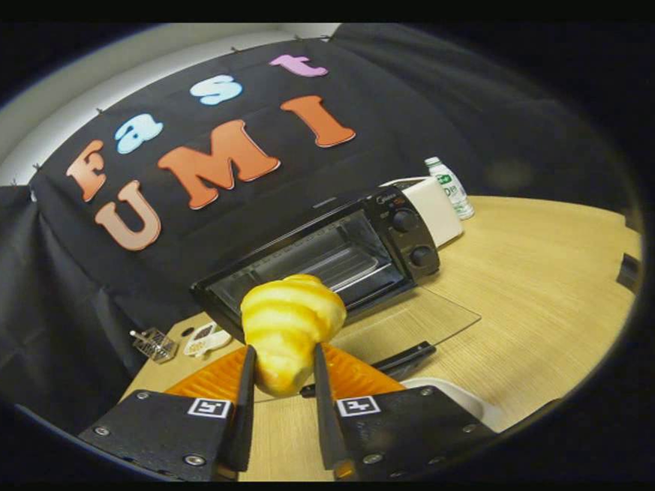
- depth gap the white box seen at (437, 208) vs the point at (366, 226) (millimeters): 88
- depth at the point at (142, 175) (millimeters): 711
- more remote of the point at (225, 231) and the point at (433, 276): point at (225, 231)
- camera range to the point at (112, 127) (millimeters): 619
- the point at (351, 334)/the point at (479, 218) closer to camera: point at (351, 334)
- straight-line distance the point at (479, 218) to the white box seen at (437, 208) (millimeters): 155
